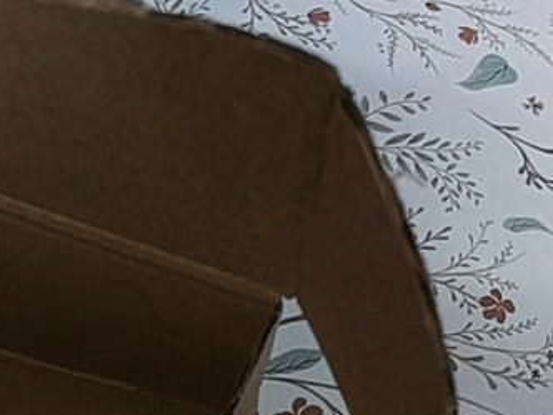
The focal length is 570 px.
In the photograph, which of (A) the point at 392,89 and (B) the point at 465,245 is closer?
(B) the point at 465,245

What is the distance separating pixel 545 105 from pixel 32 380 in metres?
0.251

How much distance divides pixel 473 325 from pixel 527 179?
7.2 centimetres

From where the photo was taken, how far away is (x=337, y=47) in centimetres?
26.5

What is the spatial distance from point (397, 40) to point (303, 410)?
0.176 meters

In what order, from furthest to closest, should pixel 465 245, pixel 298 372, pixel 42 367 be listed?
pixel 465 245 → pixel 298 372 → pixel 42 367

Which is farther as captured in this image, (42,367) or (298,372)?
(298,372)

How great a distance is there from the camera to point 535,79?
26.2 centimetres

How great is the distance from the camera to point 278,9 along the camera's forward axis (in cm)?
27.4

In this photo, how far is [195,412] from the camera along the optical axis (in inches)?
6.46

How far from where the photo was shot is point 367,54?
26.3 cm

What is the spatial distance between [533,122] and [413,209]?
79mm

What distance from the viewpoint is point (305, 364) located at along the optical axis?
0.205 meters

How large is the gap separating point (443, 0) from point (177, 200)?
9.35 inches

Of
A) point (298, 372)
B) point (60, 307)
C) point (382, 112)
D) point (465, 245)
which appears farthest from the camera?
point (382, 112)

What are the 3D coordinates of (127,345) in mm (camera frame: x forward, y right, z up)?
(141, -38, -36)

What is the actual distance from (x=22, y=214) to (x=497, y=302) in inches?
7.11

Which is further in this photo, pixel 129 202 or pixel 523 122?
pixel 523 122

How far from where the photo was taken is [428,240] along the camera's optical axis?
0.742ft

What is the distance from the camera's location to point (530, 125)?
0.250 meters

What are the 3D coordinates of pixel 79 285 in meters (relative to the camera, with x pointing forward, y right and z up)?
(0.125, -0.045, -0.019)

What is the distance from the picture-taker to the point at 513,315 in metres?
0.214

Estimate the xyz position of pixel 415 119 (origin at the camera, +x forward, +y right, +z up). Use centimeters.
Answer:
(24.9, 6.3, 3.9)
